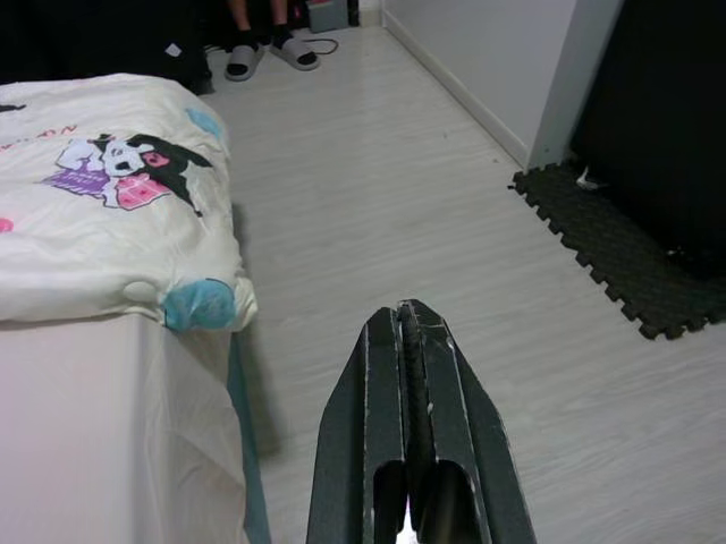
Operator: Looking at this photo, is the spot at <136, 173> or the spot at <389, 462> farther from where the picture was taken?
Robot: the spot at <136, 173>
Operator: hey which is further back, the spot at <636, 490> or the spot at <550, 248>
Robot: the spot at <550, 248>
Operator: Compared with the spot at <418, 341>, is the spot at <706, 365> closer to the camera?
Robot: no
